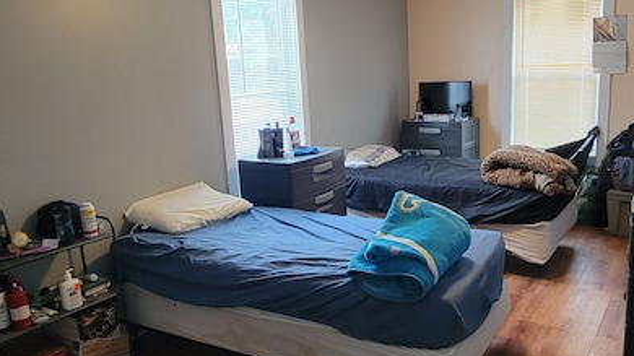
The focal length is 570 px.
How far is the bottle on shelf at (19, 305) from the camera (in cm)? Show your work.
Edge pixels: (15, 281), (22, 329)
Actual size ≈ 22.4 cm
Size in the image = sqrt((22 - 15)^2 + (329 - 281)^2) = 49 px
Distance from the camera = focal length * actual size / size in the image = 570 * 22.4 / 49 = 260.6 cm
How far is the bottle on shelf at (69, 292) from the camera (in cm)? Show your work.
Edge pixels: (67, 268), (74, 310)
Actual size ≈ 21.0 cm
Size in the image = sqrt((74 - 67)^2 + (310 - 268)^2) = 43 px
Distance from the camera = focal length * actual size / size in the image = 570 * 21.0 / 43 = 278.4 cm
